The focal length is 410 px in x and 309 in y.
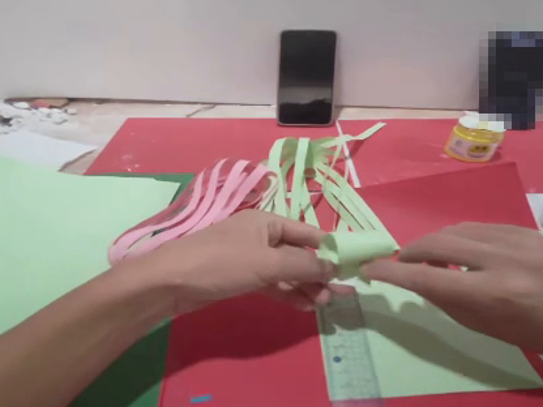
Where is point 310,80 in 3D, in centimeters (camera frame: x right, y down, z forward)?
(5.2, -22.0, 53.2)

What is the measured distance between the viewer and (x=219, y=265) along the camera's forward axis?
0.216 metres

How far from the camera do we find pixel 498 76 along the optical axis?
0.505 metres

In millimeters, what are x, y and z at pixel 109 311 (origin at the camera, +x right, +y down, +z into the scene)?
(-77, 68, 207)

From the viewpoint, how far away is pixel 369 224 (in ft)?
1.210

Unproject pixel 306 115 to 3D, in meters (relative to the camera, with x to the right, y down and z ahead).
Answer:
(0.048, -0.161, 0.546)

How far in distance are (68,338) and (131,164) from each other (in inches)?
12.57

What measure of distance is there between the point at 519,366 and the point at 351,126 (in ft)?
1.345

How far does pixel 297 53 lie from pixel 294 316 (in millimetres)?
421

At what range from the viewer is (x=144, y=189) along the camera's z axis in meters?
0.419

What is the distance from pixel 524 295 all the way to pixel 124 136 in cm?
49.2

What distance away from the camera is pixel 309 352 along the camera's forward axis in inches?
11.05

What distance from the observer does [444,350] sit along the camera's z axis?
0.916 feet

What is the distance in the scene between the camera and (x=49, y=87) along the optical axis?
0.621m

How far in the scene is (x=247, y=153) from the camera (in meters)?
0.513

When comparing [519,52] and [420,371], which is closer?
[420,371]

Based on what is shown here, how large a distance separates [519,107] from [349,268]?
43.1 cm

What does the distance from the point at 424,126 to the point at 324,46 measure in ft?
0.642

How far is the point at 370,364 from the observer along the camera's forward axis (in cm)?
27.4
